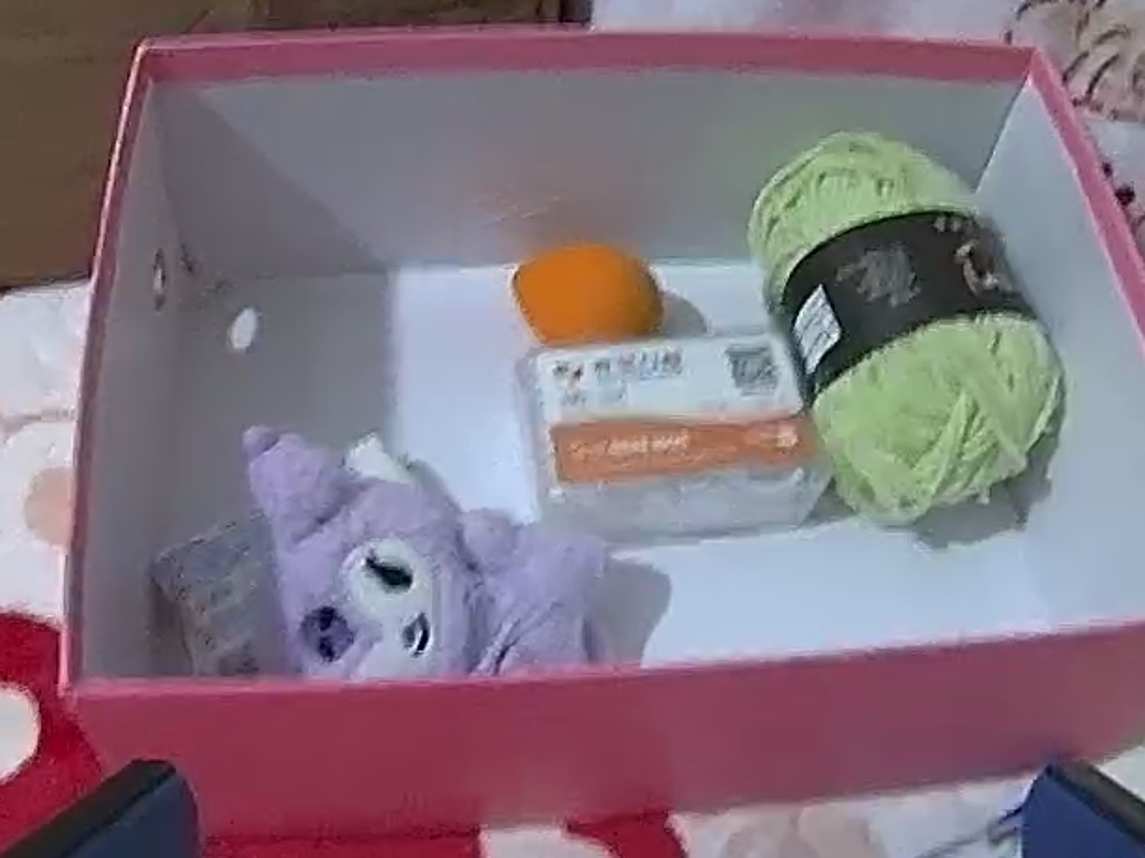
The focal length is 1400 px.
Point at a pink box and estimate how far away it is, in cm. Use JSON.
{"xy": [695, 703], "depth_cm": 31.2}
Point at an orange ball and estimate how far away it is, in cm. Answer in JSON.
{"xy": [586, 292], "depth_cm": 44.2}
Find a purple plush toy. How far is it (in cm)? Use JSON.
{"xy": [395, 582], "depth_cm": 35.9}
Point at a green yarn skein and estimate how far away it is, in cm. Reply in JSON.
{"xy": [910, 329], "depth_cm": 40.1}
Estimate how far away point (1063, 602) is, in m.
0.418
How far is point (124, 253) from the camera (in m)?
0.359
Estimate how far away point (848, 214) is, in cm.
42.2
